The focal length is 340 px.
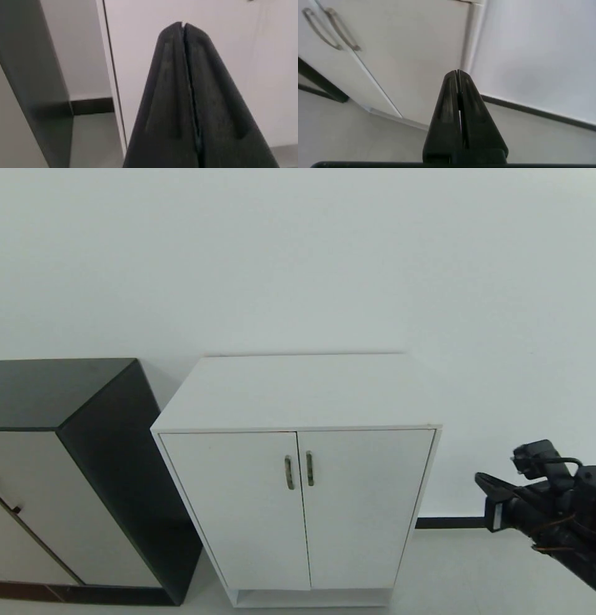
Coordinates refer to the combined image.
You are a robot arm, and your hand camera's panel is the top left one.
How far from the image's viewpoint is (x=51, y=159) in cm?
87.6

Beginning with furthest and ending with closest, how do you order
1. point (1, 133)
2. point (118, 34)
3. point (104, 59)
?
point (104, 59)
point (1, 133)
point (118, 34)

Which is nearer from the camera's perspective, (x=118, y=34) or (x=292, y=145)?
(x=118, y=34)

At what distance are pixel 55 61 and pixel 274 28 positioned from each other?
1.970 feet

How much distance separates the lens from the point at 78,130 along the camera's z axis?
43.92 inches

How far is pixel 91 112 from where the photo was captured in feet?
3.781

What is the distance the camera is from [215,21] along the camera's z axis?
1.868 feet

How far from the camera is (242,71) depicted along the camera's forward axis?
0.669m

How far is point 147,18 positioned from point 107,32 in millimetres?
70

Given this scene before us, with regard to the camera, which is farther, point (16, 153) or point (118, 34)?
point (16, 153)

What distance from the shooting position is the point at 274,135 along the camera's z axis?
2.812ft

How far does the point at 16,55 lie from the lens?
66.8 centimetres

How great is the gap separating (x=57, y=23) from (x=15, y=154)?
1.111 ft

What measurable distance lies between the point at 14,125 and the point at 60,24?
0.294m

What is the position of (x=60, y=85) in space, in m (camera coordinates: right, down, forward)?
(-0.258, 0.003, 1.004)

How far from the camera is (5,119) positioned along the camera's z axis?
2.374ft

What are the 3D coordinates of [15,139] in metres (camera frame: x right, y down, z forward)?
(-0.295, 0.120, 0.775)
